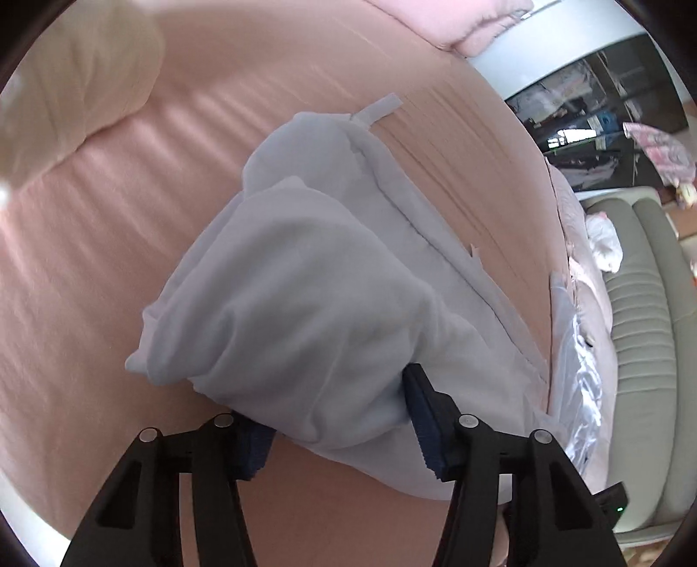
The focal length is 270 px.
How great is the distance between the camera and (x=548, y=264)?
0.342 meters

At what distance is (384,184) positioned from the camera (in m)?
0.165

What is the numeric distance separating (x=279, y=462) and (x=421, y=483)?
0.286ft

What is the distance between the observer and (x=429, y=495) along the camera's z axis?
0.429 ft

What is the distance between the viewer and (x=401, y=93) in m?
0.222

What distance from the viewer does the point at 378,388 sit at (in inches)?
3.68

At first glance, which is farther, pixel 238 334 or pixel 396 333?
pixel 396 333

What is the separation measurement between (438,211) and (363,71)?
0.559 ft

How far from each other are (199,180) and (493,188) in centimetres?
31.5

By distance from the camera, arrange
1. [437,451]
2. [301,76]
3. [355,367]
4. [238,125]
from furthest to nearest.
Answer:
[301,76]
[238,125]
[355,367]
[437,451]

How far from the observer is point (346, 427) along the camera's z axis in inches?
3.48

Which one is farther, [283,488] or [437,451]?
[283,488]

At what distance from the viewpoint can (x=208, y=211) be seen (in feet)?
0.346

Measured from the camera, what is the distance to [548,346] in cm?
27.3

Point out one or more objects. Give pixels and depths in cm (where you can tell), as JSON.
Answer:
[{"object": "pink bed sheet", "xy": [109, 227]}, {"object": "pale grey garment", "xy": [305, 279], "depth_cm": 7.7}, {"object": "narrow strap", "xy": [381, 108], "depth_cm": 19.2}, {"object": "grey sofa", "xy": [645, 314]}]

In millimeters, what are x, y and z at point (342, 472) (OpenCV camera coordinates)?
(-1, 86, 112)

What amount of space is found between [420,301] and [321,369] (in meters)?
0.050

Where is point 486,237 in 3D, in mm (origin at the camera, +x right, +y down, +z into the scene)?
(135, -58, 226)
